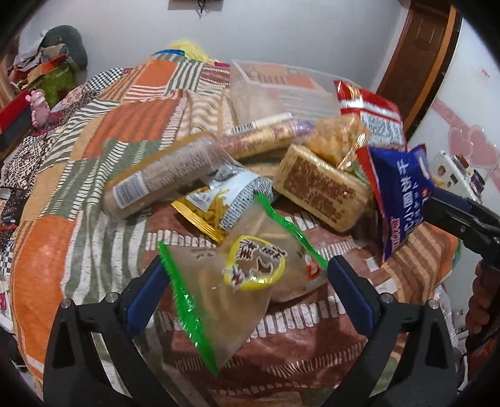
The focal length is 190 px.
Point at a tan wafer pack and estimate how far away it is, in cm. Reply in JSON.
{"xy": [319, 188], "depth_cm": 13.4}
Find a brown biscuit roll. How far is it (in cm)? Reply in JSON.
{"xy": [162, 178], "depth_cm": 14.4}
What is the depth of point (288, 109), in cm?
20.8
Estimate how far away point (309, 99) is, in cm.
19.6
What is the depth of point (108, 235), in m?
0.135
